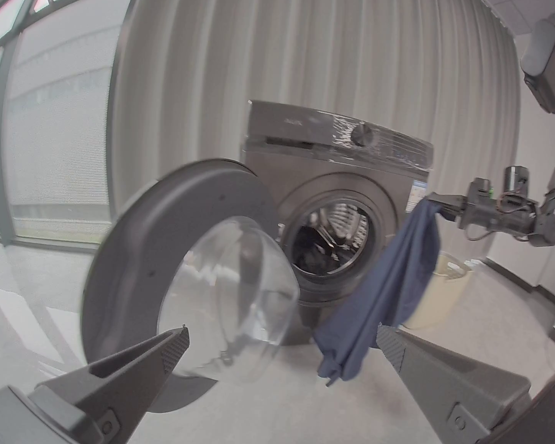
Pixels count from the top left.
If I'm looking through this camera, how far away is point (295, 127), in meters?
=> 0.451
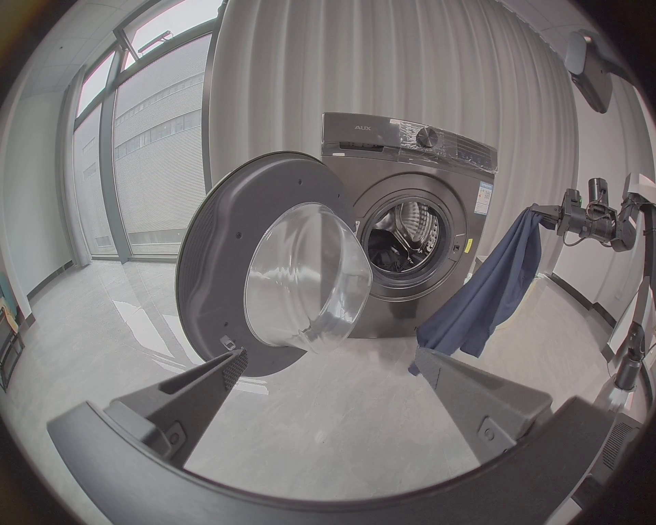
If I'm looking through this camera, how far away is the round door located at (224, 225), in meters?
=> 0.182
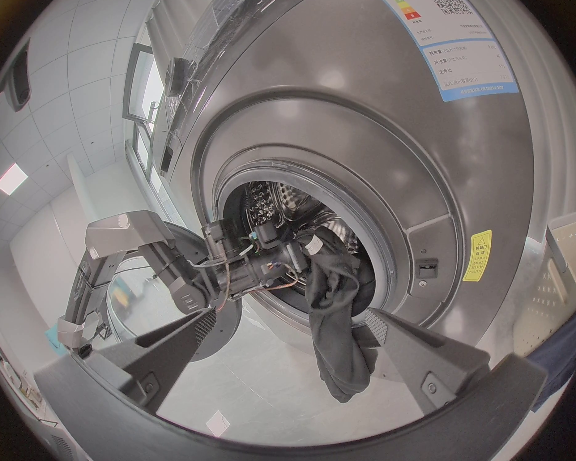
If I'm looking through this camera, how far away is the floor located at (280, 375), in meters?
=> 0.468
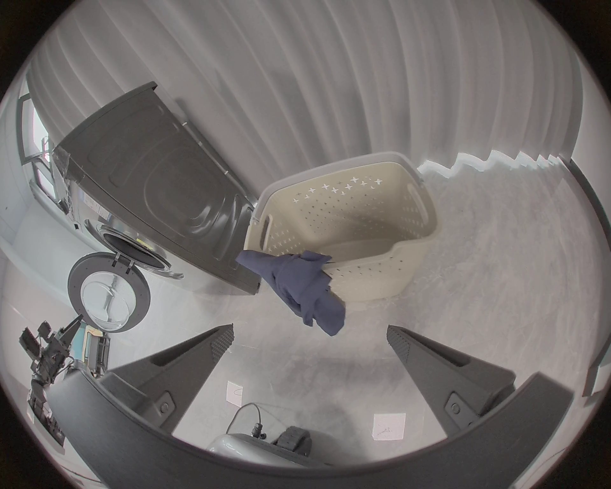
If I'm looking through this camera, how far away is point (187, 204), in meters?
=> 0.435
